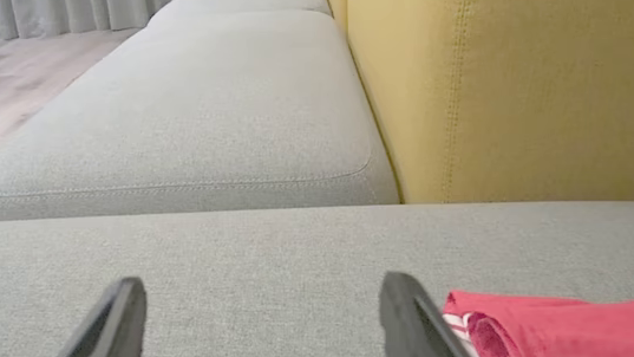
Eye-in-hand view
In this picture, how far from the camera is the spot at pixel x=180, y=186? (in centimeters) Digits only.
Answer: 67
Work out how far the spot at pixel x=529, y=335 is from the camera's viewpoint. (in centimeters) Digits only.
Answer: 27
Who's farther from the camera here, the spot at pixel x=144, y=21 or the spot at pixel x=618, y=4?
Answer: spot at pixel x=144, y=21
